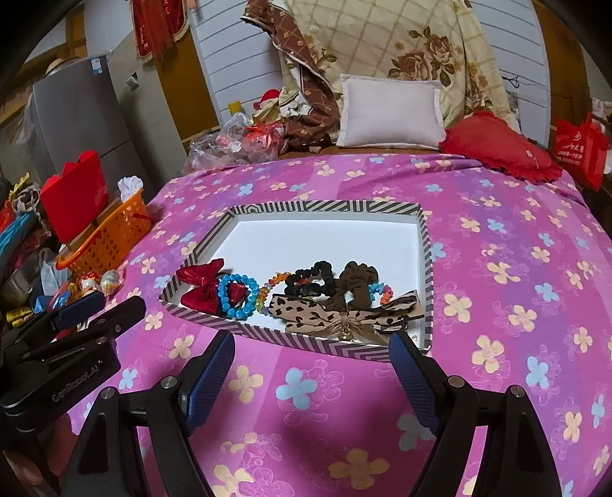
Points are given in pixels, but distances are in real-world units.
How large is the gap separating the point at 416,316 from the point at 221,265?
0.251 m

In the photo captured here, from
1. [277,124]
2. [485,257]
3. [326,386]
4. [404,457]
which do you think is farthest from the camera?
[277,124]

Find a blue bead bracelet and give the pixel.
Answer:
[239, 296]

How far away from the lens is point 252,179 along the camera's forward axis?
614 mm

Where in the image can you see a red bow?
[203,289]

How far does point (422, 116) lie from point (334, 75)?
0.410m

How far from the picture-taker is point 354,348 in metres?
0.190

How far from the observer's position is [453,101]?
2.046 ft

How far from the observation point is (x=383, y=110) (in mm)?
691

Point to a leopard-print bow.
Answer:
(344,315)

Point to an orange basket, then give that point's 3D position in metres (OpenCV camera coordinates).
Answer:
(111, 237), at (-0.493, -0.085, 0.435)

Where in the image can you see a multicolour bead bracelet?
(268, 287)

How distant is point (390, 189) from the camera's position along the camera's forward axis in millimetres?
425

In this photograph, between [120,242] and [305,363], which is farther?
[120,242]

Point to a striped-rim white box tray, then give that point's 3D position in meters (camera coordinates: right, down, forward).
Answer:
(325, 208), at (0.028, -0.099, 0.364)

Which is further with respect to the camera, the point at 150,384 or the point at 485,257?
the point at 485,257

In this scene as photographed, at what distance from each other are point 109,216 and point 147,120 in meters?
1.309

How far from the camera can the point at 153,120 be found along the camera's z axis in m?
1.095

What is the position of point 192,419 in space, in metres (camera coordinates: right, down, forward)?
(-0.040, 0.052, 0.063)

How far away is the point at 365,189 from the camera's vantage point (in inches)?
16.83

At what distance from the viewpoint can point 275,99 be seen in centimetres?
82.8

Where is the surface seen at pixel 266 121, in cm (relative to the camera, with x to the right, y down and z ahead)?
(-18.5, -66.9, 88.6)

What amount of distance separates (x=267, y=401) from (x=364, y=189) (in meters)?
0.394
